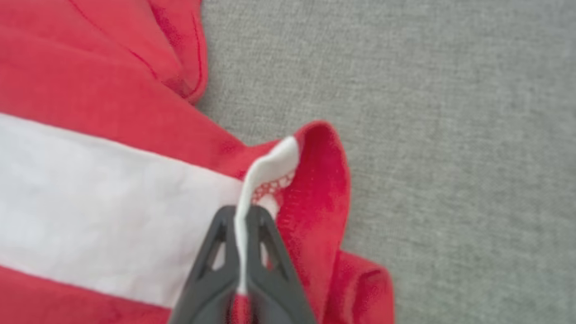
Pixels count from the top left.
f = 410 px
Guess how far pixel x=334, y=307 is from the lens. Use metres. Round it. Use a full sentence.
The depth of pixel x=334, y=307 is 0.09 metres.
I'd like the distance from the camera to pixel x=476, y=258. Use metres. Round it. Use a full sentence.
The estimated depth of pixel x=476, y=258 from the camera is 0.10 metres.
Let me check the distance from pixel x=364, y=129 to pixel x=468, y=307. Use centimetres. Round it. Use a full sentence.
The distance of pixel x=364, y=129 from pixel x=468, y=307 is about 6 centimetres.
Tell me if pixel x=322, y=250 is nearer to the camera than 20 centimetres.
Yes
